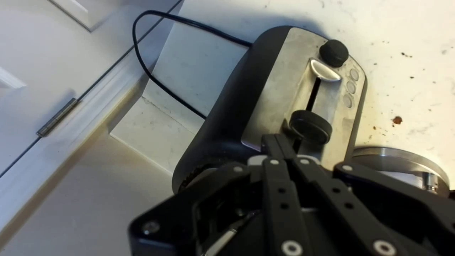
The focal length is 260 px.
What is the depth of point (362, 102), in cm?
28.0
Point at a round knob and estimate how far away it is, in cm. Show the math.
Pixel: (333, 53)
Edges: (324, 43), (343, 63)
Span in pixels = sqrt((343 - 324)^2 + (63 - 43)^2) = 28 px
Physical span: about 2.7 cm
Depth = focal length * physical span / span in pixels = 260 * 2.7 / 28 = 25.1 cm
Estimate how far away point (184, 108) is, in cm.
53.3
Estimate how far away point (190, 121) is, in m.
0.563
